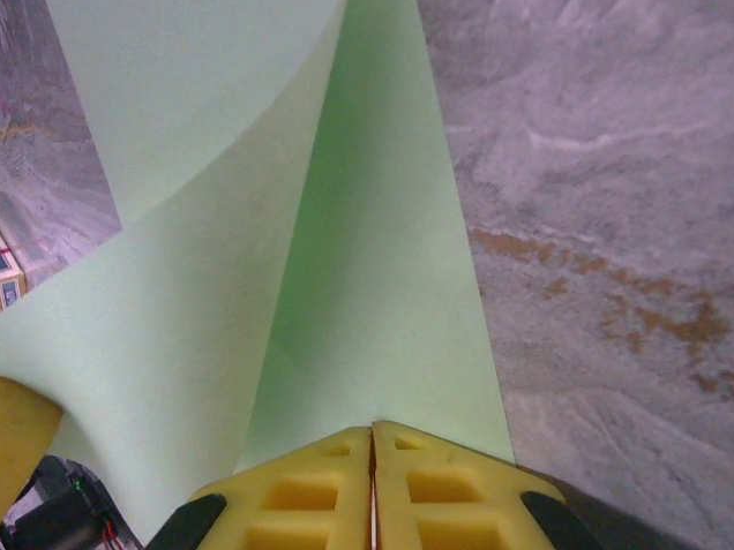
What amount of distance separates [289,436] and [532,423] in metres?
0.07

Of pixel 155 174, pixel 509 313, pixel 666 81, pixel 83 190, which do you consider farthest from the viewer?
pixel 83 190

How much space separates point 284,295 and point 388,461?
0.133 feet

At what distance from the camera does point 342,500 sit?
62 mm

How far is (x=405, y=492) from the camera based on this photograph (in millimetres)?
64

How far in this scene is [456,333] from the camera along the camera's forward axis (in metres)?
0.07

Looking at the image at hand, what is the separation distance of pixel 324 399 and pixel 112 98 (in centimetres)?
9.5

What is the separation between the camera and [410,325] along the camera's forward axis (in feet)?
0.24

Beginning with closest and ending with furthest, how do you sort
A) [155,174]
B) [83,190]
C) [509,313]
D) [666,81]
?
[666,81], [509,313], [155,174], [83,190]

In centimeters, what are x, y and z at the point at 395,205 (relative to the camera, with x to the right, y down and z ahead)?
(0.4, -1.0, 6.8)

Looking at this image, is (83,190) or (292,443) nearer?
(292,443)

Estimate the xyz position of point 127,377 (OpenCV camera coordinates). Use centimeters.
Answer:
(-3.9, 1.7, 7.3)

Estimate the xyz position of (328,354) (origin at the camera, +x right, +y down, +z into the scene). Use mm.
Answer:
(-8, 16, 93)

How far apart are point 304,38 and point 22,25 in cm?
13.0

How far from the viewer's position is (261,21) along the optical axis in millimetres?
72

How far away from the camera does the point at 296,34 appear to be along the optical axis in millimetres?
68

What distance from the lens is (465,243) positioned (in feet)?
0.20

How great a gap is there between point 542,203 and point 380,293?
32mm

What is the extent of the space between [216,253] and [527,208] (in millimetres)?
44

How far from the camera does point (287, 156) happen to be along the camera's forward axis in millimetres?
66

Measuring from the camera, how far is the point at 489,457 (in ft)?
0.25

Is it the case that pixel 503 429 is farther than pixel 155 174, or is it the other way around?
pixel 155 174

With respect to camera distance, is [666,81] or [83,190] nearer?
[666,81]
